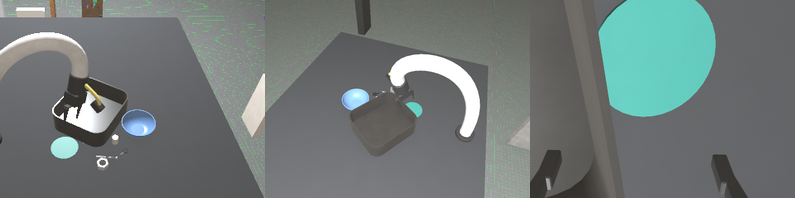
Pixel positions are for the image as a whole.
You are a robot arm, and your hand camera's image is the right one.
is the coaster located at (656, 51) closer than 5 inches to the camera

No

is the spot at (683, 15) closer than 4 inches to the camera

No

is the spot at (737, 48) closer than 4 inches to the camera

No

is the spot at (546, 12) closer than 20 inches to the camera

Yes

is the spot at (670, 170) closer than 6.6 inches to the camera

No

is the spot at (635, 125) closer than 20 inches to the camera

Yes

